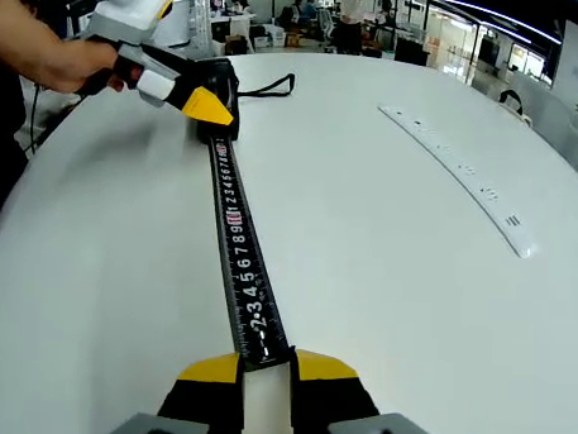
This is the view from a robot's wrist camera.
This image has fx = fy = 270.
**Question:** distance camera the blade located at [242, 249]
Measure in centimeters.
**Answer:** ~16.5 centimeters

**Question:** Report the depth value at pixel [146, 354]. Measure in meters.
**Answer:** ~0.118 meters

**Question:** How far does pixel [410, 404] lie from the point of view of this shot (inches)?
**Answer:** ~4.2 inches

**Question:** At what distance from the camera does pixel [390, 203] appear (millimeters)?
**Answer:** ~216 millimeters

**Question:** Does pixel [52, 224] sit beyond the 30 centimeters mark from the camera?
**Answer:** No

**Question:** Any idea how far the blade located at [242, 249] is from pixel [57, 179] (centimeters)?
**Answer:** ~26.0 centimeters

